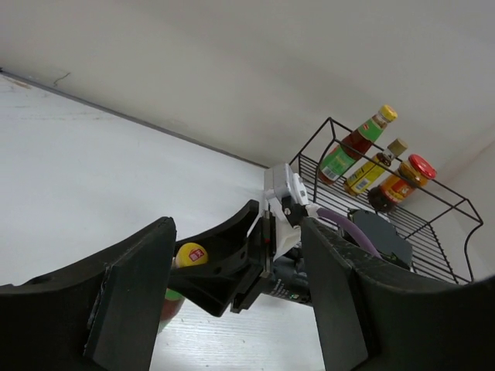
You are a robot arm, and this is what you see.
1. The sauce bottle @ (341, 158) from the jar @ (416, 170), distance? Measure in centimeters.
It's about 15.8 centimeters.
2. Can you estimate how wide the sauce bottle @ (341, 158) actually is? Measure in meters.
About 0.046 meters, judging by the image.
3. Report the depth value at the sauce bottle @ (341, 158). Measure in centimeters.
Roughly 59.3 centimeters.
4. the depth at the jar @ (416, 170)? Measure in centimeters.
The jar @ (416, 170) sits about 60.5 centimeters away.
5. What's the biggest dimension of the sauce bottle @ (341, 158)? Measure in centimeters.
18.8 centimeters or so.
